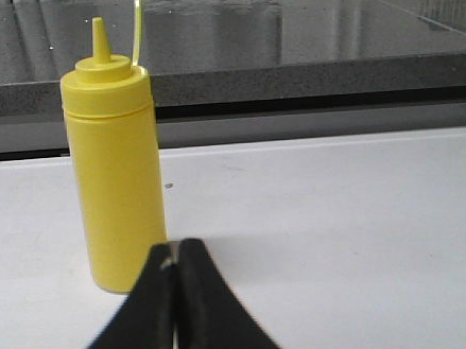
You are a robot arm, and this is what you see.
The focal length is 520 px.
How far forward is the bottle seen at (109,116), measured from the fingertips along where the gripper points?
0.220 m
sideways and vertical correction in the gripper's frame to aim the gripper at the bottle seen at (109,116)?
0.047 m to the left, 0.033 m down
